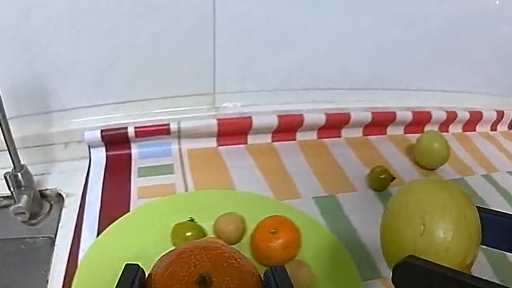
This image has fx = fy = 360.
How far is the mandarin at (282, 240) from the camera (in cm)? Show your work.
Actual size ≈ 4.2 cm
Opposite edges: (249, 240), (301, 240)
Size in the image = 301 − 249 = 52 px
Depth = focal length × actual size ÷ size in the image = 360 × 4.2 ÷ 52 = 29.1 cm
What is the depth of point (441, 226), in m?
0.12
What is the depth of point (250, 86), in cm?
42.4
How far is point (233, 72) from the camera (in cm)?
41.0
